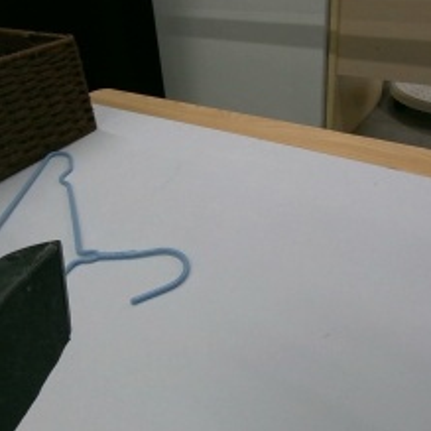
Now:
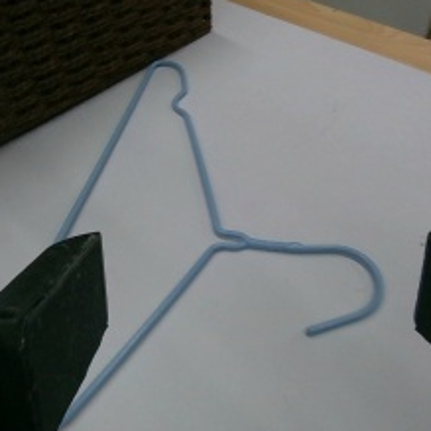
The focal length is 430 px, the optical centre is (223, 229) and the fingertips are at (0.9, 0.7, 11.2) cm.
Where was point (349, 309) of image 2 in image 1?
[164, 283]
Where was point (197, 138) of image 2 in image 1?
[75, 198]
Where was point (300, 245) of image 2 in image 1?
[135, 251]
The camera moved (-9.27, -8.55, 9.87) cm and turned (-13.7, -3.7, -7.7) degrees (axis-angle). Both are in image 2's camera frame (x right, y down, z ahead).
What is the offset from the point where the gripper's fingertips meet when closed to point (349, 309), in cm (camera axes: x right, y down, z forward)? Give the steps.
In image 1: (164, 283)
Lens distortion: small
With the camera's turn undone = (164, 283) rotated by (13.7, 3.7, 7.7) degrees = (192, 173)
Parallax in x = 192 − 349 = -157 px
Pixels from centre = 192 − 223 = -31 px
Depth = (focal length × move right − pixels from centre × move ahead) / parallax = (430 × (-9.27) − (-31) × 9.87) / (-157) = (-3986.1 − (-305.97)) / (-157) = -3680.13 / (-157) = 23.4 cm
Right of the camera = (x − centre x) × depth / focal length = (349 − 223) × 23.4 / 430 = 6.9 cm
Down from the camera = (y − centre y) × depth / focal length = (309 − 229) × 23.4 / 430 = 4.4 cm
From the fingertips = (right, down, depth) − fingertips = (6.9, 4.4, 23.4) − (0.9, 0.7, 11.2) = (6.0, 3.7, 12.2) cm
Between the fingers? no
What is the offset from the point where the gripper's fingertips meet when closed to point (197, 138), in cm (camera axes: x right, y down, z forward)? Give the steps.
In image 1: (75, 198)
Lens distortion: small
With the camera's turn undone = (75, 198) rotated by (13.7, 3.7, 7.7) degrees = (111, 74)
Parallax in x = 111 − 197 = -86 px
Pixels from centre = 111 − 223 = -112 px
Depth = (focal length × move right − pixels from centre × move ahead) / parallax = (430 × (-9.27) − (-112) × 9.87) / (-86) = (-3986.1 − (-1105.44)) / (-86) = -2880.66 / (-86) = 33.5 cm
Right of the camera = (x − centre x) × depth / focal length = (197 − 223) × 33.5 / 430 = -2.0 cm
Down from the camera = (y − centre y) × depth / focal length = (138 − 229) × 33.5 / 430 = -7.1 cm
From the fingertips = (right, down, depth) − fingertips = (-2.0, -7.1, 33.5) − (0.9, 0.7, 11.2) = (-2.9, -7.8, 22.3) cm
Between the fingers? no
